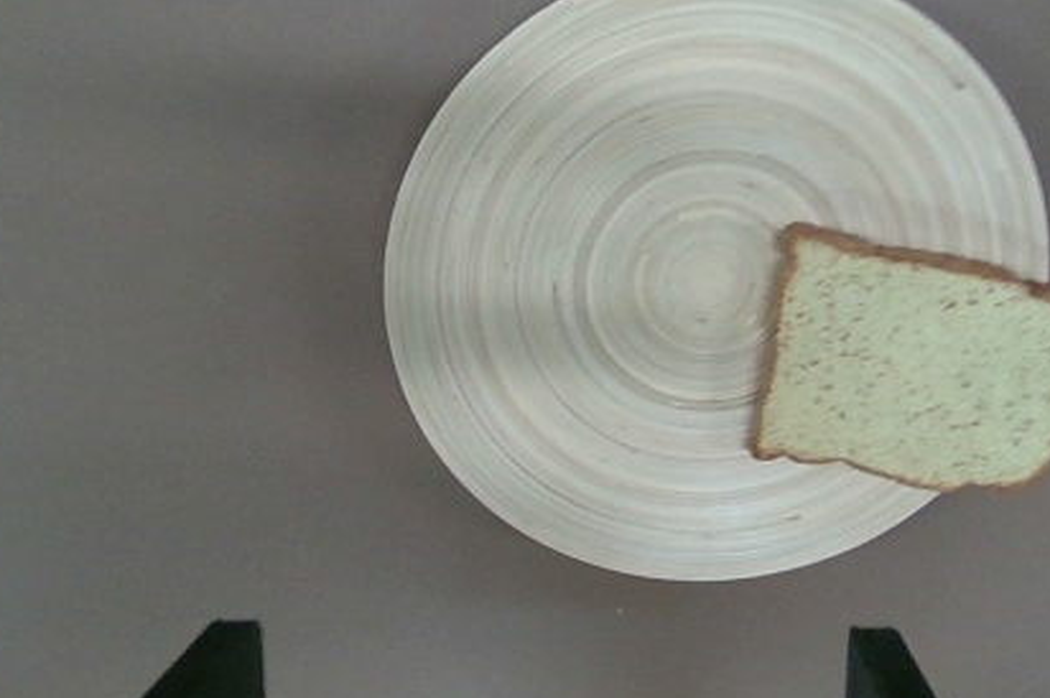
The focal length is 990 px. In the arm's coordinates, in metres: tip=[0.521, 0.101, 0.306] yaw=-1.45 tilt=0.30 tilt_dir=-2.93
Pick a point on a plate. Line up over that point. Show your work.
Plate: at (615, 291)
Where the gripper would land: (577, 163)
Error right in the picture ≈ 0.016 m
Error up in the picture ≈ -0.064 m
Picture right, in the arm's axes = (cos(yaw), sin(yaw)) = (cos(-1.45), sin(-1.45)) = (0.121, -0.993)
Picture up, in the arm's axes = (-sin(yaw), cos(yaw)) = (0.993, 0.121)
Move = error right × picture right + error up × picture up = 0.016 × (0.121, -0.993) + (-0.064) × (0.993, 0.121) = (-0.062, -0.024) m
Goal = tip + move = (0.521, 0.101) + (-0.062, -0.024) = (0.459, 0.077) m
Length of the move = √((-0.062)² + (-0.024)²) = 0.066 m
Lined up before moving (within 0.02 m)? 0.066 ≥ 0.02, so no
